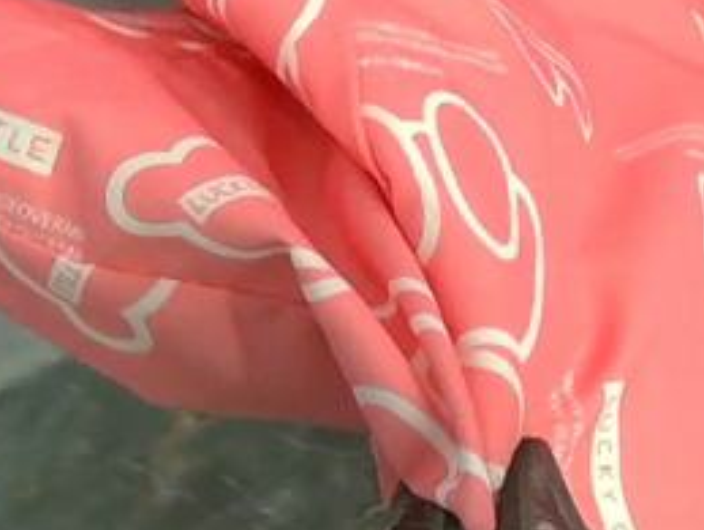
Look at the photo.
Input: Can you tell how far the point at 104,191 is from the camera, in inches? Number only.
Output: 6.0
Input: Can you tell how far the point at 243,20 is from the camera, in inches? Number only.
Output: 6.2
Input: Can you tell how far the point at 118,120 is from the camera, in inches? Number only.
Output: 6.2
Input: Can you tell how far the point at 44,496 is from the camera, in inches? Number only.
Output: 15.1
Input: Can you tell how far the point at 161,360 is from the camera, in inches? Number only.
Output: 6.3
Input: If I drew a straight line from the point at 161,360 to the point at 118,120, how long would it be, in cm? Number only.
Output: 3.5
